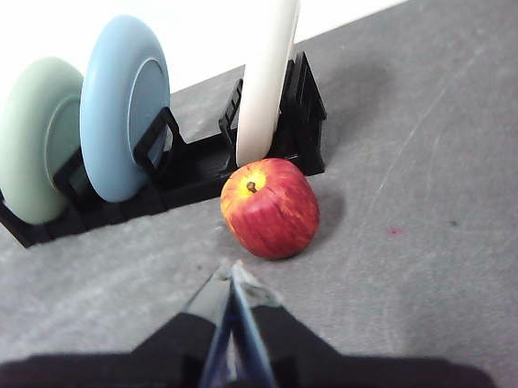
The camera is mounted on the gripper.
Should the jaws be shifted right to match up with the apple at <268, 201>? yep
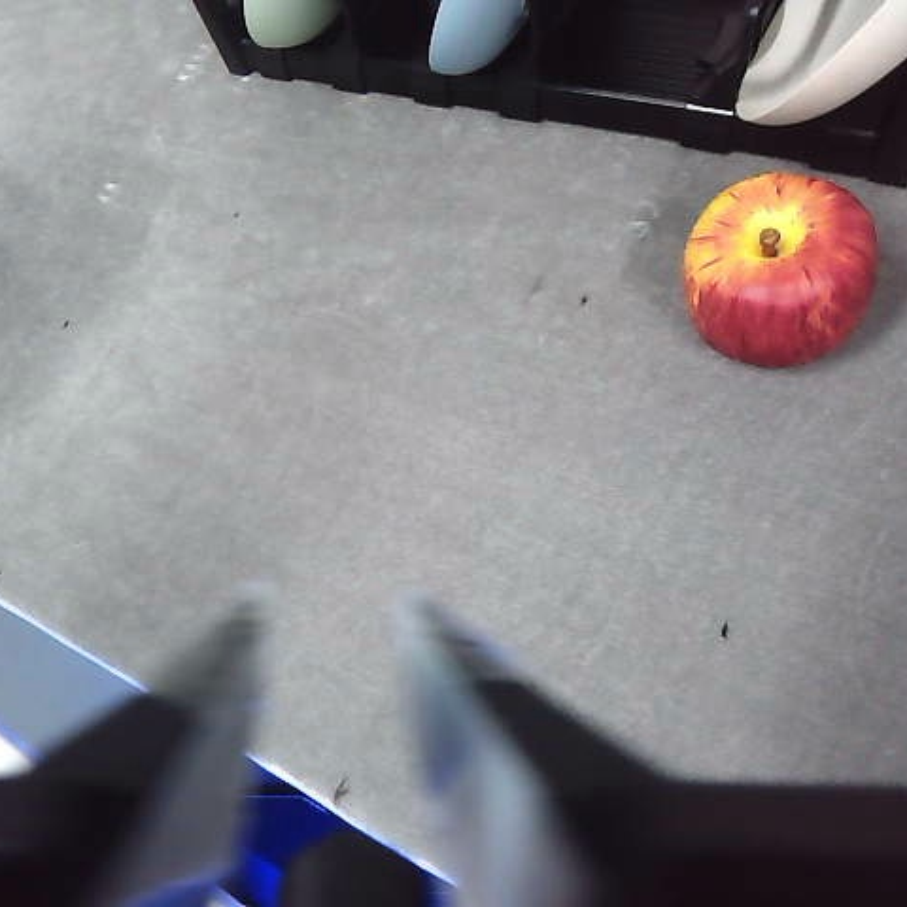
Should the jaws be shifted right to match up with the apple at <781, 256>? yep
